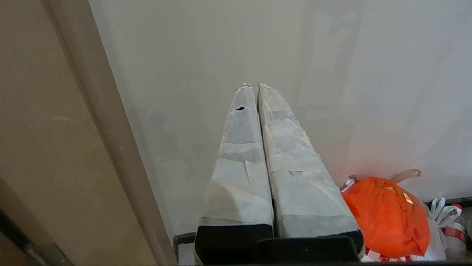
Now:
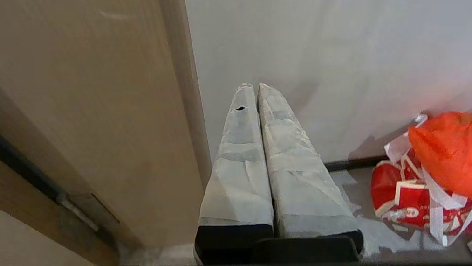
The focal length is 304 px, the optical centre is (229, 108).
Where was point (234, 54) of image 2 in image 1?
[174, 131]
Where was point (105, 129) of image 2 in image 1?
[60, 190]
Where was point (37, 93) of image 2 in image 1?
[11, 164]
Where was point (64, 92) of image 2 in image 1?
[30, 163]
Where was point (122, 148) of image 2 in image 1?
[74, 204]
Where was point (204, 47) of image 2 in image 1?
[149, 126]
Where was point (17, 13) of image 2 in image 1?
[1, 117]
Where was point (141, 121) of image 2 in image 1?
[86, 183]
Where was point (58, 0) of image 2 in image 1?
[25, 110]
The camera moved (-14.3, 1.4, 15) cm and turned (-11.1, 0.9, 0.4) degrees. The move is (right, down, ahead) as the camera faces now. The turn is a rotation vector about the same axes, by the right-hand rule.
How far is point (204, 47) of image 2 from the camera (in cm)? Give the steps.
Match in image 1: (149, 126)
Lens distortion: small
Without the rotation = (149, 126) rotated by (11.1, -0.9, -0.4) degrees = (143, 67)
Shift in x = 143 − 204 = -61 px
Pixels from centre = 143 − 229 = -86 px
Depth = (focal length × move right − pixels from centre × move ahead) ÷ shift = (304 × (-14.3) − (-86) × 15) ÷ (-61) = (-4347.2 − (-1290)) ÷ (-61) = -3057.2 ÷ (-61) = 50.1 cm
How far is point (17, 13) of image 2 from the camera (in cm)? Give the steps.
Match in image 1: (1, 117)
Lens distortion: small
Without the rotation = (1, 117) rotated by (11.1, -0.9, -0.4) degrees = (-10, 59)
Shift in y = 59 − 13 = 46 px
Pixels from centre = 59 − 108 = -49 px
Depth = (focal length × move down − pixels from centre × move ahead) ÷ shift = (304 × 1.4 − (-49) × 15) ÷ 46 = (425.6 − (-735)) ÷ 46 = 1160.6 ÷ 46 = 25.2 cm
